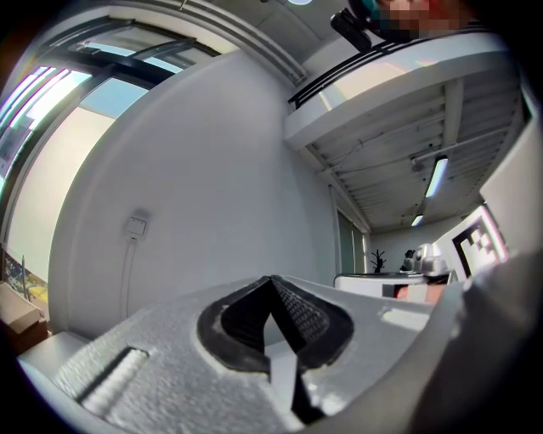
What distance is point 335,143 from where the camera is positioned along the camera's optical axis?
1.42m

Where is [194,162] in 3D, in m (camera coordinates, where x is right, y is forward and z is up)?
(-0.402, 0.575, 0.282)

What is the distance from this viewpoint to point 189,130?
56.6 centimetres

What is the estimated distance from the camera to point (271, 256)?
804 mm

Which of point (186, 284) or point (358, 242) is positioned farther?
point (358, 242)

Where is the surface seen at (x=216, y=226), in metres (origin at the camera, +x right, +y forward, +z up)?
(-0.273, 0.604, -0.047)

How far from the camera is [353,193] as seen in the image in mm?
2429

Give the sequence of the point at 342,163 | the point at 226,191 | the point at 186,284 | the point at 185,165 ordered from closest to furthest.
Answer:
the point at 186,284, the point at 185,165, the point at 226,191, the point at 342,163

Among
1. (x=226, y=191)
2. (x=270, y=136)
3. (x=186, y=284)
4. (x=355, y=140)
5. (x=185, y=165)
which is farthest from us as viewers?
(x=355, y=140)

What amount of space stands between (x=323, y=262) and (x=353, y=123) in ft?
5.29

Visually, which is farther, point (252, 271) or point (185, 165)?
point (252, 271)

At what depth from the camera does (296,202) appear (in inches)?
44.57

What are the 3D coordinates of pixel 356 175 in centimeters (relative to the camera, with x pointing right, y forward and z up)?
(147.1, 192.1, 71.6)

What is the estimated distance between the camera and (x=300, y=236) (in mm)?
1078

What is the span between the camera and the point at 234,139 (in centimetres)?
78.0

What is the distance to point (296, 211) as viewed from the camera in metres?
1.11

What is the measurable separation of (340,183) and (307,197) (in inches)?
46.80

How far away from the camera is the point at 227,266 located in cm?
59.5

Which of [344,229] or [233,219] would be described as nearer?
[233,219]

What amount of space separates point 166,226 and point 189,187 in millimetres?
212

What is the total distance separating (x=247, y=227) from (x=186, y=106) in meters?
0.87

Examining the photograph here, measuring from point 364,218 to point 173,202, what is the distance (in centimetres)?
441.0

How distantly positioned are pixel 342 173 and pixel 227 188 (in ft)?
6.58
